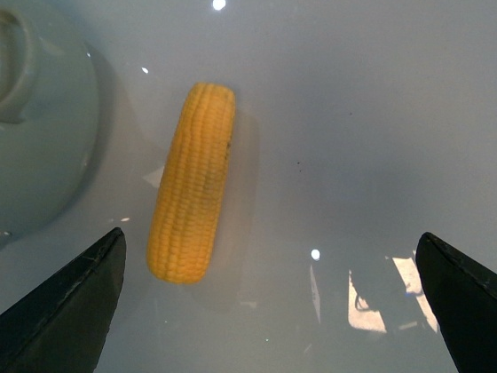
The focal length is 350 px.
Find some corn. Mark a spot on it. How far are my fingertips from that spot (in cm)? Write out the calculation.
Where the fingertips would meet: pixel (269, 243), depth ≈ 10.0 cm
Corn: pixel (193, 181), depth ≈ 25.4 cm
Forward = object depth - fingertip depth = 25.4 - 10.0 = 15.4 cm
Right of the fingertips ≈ -4.3 cm
Down from the fingertips ≈ -1.0 cm
Straight-line distance = √(forward² + right² + down²) = √(15.4² + (-4.3)² + (-1.0)²) = 16.0 cm
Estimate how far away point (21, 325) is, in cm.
6.5
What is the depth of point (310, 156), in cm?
28.2
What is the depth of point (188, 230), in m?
0.25
